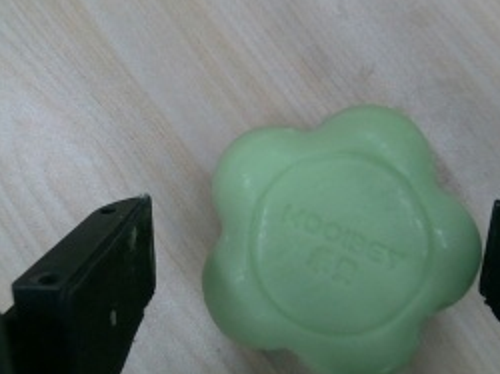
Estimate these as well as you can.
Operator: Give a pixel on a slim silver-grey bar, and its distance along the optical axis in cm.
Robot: can't see any slim silver-grey bar
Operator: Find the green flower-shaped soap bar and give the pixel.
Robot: x=343, y=243
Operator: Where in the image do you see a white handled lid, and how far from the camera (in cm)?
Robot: white handled lid not found
